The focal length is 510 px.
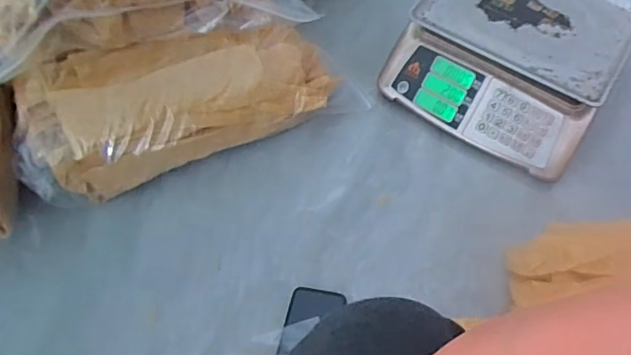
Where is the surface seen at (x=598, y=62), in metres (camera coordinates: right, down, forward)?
(0.441, -0.180, 0.734)

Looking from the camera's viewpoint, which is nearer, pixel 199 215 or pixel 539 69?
pixel 539 69

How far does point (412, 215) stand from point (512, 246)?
0.158 m

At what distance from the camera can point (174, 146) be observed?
0.802 meters

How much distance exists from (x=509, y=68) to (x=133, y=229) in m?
0.619

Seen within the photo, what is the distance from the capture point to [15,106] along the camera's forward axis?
793 mm

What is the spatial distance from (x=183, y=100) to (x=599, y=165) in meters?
0.646

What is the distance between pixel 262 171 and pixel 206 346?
277mm

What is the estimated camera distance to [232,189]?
33.71 inches

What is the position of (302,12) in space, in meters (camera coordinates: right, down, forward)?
(-0.014, -0.236, 0.749)

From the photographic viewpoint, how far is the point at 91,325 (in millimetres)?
787

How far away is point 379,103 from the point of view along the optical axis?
2.861 feet

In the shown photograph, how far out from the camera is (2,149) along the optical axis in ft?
2.603

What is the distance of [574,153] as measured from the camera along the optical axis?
0.767 metres

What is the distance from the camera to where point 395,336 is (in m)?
0.294

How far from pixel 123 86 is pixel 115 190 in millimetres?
185

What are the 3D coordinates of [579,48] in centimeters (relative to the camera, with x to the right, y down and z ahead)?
(42.0, -20.6, 75.4)

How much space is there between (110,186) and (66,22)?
0.811 ft

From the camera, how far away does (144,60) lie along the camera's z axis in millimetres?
760
